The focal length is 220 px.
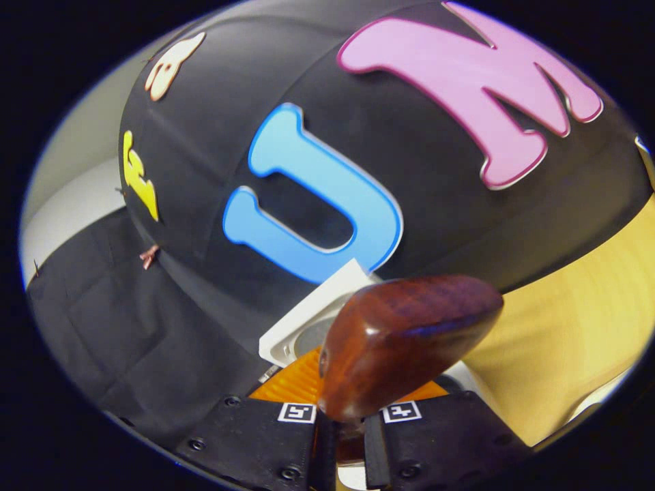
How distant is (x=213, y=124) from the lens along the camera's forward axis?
255 millimetres

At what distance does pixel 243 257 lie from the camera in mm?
456

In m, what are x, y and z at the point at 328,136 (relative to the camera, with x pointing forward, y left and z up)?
(0.236, 0.001, 0.150)

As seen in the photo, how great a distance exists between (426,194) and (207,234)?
1.460ft

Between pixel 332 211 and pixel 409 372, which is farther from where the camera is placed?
pixel 332 211

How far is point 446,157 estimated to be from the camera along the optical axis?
0.205 m

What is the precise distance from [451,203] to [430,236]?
0.065 meters

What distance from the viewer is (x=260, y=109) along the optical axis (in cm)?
22.5

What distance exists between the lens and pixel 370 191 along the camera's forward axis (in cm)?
27.0

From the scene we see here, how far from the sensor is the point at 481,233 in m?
0.257

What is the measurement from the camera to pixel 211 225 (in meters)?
0.420

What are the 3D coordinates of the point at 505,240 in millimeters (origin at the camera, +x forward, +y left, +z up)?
(250, -266, 12)

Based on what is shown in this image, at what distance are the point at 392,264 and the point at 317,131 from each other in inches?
9.75

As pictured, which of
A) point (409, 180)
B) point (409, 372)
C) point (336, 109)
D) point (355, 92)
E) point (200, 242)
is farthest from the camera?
point (200, 242)

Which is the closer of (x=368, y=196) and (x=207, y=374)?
(x=368, y=196)

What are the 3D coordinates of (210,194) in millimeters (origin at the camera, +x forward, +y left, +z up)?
(364, 221, 110)

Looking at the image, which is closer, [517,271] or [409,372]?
[409,372]

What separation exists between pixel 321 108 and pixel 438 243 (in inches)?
10.14

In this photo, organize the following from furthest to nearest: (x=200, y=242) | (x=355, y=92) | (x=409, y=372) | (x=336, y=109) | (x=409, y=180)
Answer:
1. (x=200, y=242)
2. (x=409, y=180)
3. (x=336, y=109)
4. (x=355, y=92)
5. (x=409, y=372)

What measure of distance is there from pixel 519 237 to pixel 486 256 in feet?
0.218

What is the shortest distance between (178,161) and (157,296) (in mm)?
470

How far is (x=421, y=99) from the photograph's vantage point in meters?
0.169

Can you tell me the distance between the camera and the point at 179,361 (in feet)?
1.555
